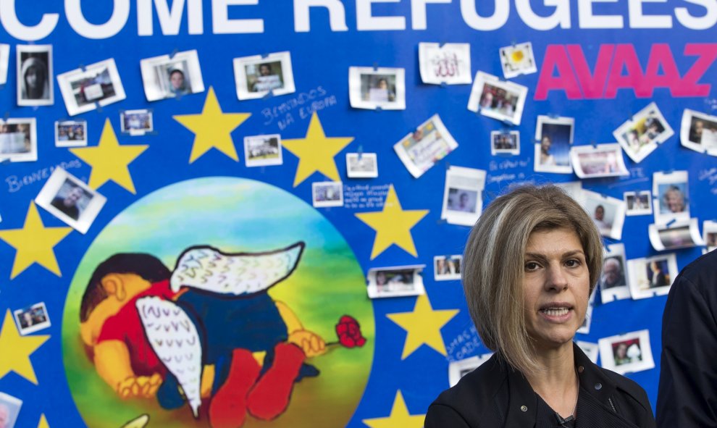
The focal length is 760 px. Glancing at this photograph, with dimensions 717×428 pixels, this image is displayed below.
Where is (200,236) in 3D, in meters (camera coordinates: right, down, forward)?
(-0.48, 0.07, 2.33)

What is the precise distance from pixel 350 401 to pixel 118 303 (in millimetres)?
769

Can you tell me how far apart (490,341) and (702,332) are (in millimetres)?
427

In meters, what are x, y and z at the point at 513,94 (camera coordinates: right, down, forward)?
(0.51, -0.39, 2.48)

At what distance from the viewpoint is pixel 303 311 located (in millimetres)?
2350

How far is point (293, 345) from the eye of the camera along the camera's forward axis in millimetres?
2338

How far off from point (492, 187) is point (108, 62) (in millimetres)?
1267

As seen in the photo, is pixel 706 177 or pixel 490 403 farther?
pixel 706 177

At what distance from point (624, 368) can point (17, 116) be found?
2.08 m

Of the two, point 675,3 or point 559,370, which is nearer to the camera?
point 559,370

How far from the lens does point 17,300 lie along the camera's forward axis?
2.28 metres

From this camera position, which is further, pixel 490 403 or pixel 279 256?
pixel 279 256

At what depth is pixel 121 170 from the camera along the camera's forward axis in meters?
2.33

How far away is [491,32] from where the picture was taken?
247 cm

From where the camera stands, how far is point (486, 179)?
2.46 meters

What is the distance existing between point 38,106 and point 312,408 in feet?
4.09

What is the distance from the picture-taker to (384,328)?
2.39 metres

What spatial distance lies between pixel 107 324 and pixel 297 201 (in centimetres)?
68

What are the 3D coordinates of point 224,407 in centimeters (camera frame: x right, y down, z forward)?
(-40, 59, 230)

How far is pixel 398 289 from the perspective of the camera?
240cm

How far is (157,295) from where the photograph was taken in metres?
2.31
